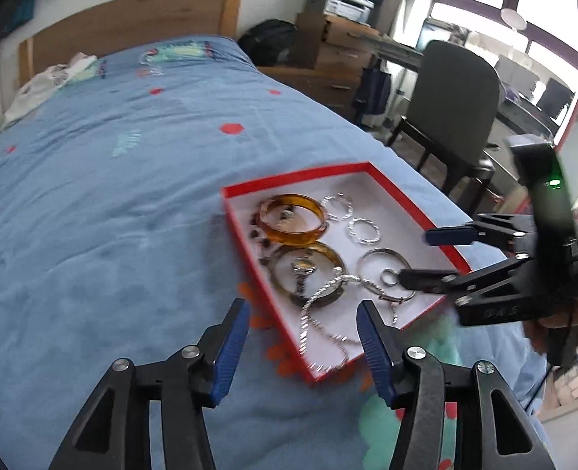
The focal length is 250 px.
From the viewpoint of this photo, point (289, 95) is 25.4 inches away.
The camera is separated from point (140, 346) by 6.2 inches.
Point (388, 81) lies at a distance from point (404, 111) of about 11.6 inches.
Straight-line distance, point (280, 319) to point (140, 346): 4.6 inches.
